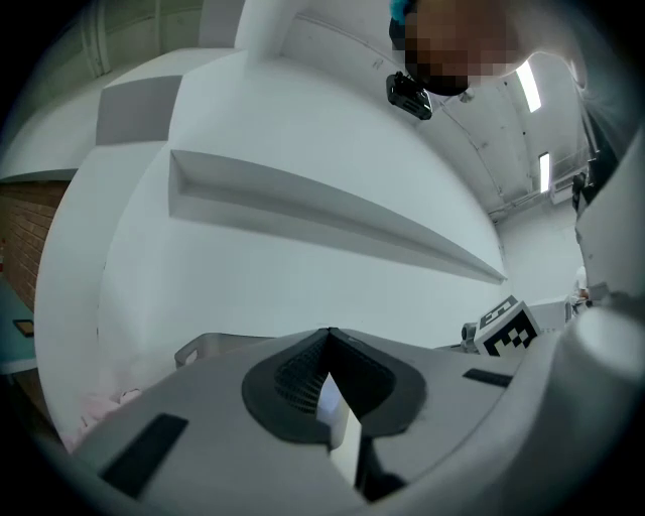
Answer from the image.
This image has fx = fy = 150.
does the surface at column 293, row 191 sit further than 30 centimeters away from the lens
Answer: yes
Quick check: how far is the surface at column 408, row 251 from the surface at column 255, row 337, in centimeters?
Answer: Somewhere around 84.6 centimeters.
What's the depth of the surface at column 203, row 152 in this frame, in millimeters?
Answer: Roughly 313 millimeters from the viewpoint.
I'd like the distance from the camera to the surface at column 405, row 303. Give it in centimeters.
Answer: About 69.9 centimeters from the camera.
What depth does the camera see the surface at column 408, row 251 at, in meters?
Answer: Somewhere near 0.809 meters.
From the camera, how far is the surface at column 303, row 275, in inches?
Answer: Approximately 20.7 inches.
